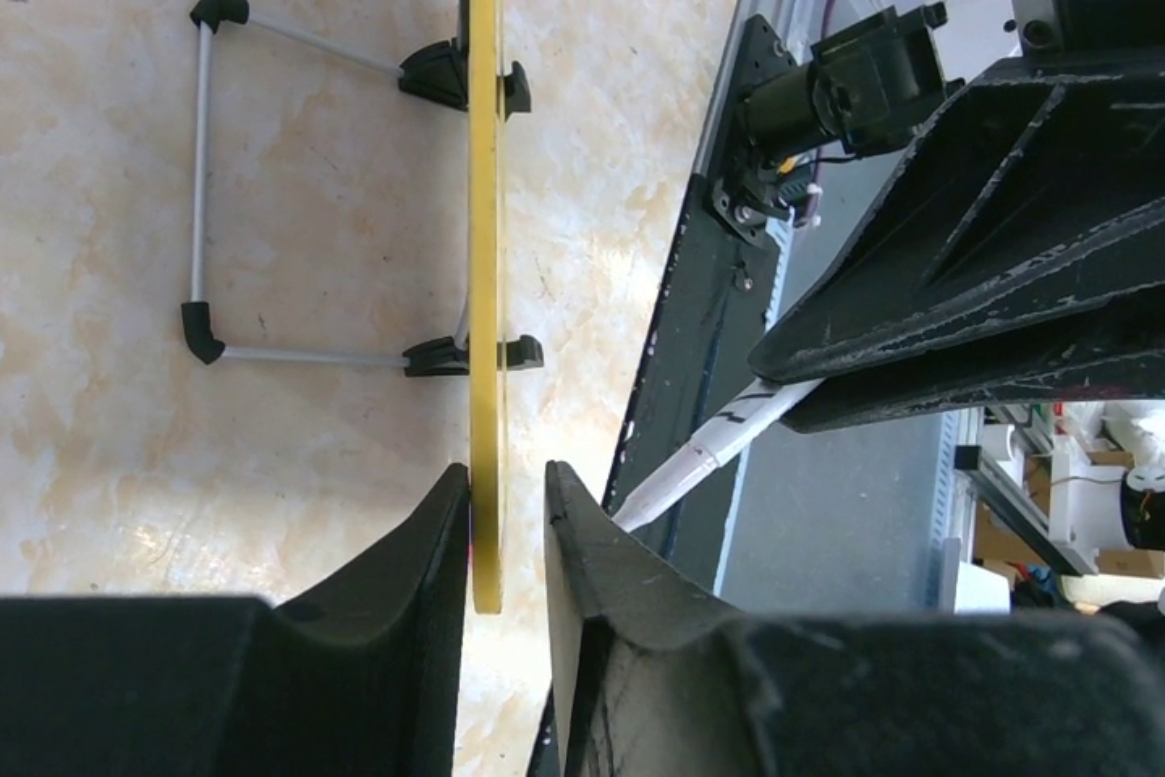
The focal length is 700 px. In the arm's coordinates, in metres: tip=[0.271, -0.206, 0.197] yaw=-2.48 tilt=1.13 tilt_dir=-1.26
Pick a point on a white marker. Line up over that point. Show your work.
White marker: pixel (766, 400)
Spot straight below the gripper: (249, 484)
Error right in the picture ≈ 0.051 m
Error up in the picture ≈ 0.018 m
Picture right, in the arm's axes = (cos(yaw), sin(yaw)) = (cos(-2.48), sin(-2.48)) = (-0.789, -0.614)
Picture up, in the arm's axes = (-sin(yaw), cos(yaw)) = (0.614, -0.789)
Move = error right × picture right + error up × picture up = 0.051 × (-0.789, -0.614) + 0.018 × (0.614, -0.789) = (-0.029, -0.046) m
Goal = tip + move = (0.271, -0.206) + (-0.029, -0.046) = (0.242, -0.252) m
Distance to move = √((-0.029)² + (-0.046)²) = 0.054 m
Lined up before moving (within 0.02 m)? 0.054 ≥ 0.02, so no
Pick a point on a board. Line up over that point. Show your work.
Board: pixel (479, 136)
Spot straight below the gripper: (249, 484)
Error right in the picture ≈ -0.010 m, after correcting for the viewing angle (in raw pixels, the point is right of the landing spot)
Error up in the picture ≈ 0.074 m
Picture right, in the arm's axes = (cos(yaw), sin(yaw)) = (cos(-2.48), sin(-2.48)) = (-0.789, -0.614)
Picture up, in the arm's axes = (-sin(yaw), cos(yaw)) = (0.614, -0.789)
Move = error right × picture right + error up × picture up = -0.010 × (-0.789, -0.614) + 0.074 × (0.614, -0.789) = (0.053, -0.052) m
Goal = tip + move = (0.271, -0.206) + (0.053, -0.052) = (0.324, -0.258) m
Distance to move = √(0.053² + (-0.052)²) = 0.074 m
Lined up before moving (within 0.02 m)? 0.074 ≥ 0.02, so no
